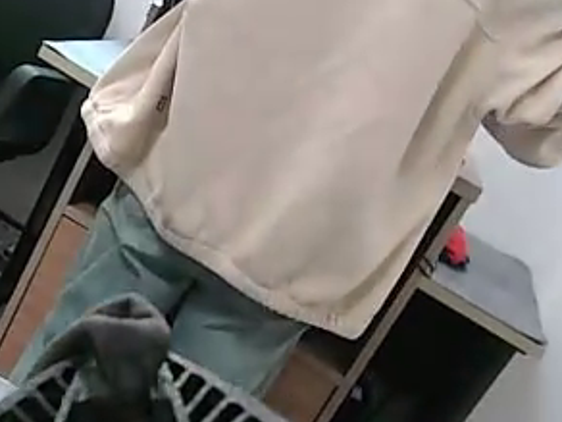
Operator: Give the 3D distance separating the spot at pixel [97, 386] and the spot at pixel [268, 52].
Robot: 0.90 m
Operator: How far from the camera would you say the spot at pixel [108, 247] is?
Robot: 1.13 m
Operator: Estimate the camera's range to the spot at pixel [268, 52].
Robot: 0.99 m
